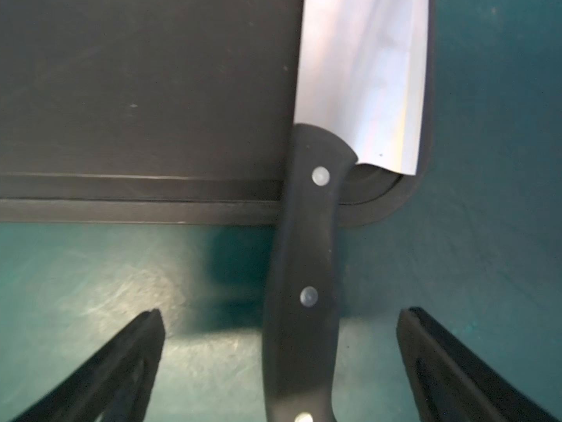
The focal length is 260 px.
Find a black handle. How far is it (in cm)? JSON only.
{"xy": [302, 292], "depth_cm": 10.9}
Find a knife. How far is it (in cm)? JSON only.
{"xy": [364, 24], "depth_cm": 13.4}
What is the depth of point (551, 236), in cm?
14.4
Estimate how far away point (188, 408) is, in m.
0.127
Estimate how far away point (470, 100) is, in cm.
14.3
